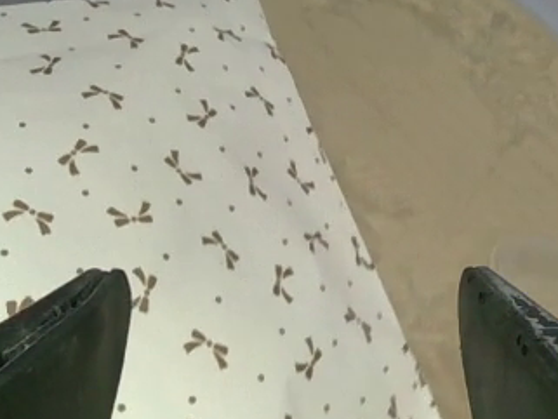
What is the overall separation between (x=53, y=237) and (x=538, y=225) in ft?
1.135

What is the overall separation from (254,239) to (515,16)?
384 mm

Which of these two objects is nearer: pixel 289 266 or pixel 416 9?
pixel 289 266

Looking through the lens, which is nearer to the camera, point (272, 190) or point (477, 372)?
point (477, 372)

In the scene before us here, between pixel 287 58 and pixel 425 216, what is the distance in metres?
0.145

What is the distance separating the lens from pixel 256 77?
1.229 feet

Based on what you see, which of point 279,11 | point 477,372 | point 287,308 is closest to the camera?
point 477,372

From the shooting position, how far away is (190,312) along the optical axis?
11.05 inches

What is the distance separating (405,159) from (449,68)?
9.6 cm

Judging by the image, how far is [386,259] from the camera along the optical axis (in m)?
0.465

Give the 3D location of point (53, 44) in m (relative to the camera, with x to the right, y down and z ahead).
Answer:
(-0.103, -0.076, 0.344)

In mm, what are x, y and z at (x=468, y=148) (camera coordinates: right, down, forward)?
(134, -43, 521)

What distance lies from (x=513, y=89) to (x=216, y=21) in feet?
0.899

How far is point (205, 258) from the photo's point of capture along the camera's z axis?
29.8 cm

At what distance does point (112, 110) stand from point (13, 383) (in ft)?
0.762

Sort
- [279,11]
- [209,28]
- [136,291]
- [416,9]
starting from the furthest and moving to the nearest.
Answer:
[416,9], [279,11], [209,28], [136,291]

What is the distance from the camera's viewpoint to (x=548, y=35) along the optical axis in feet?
1.949

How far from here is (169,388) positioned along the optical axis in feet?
0.858

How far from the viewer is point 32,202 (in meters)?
0.282

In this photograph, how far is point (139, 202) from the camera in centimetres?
29.9

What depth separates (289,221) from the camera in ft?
1.095

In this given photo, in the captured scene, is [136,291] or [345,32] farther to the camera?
[345,32]

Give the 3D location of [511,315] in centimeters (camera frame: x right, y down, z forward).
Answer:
(3.6, 1.6, 11.4)
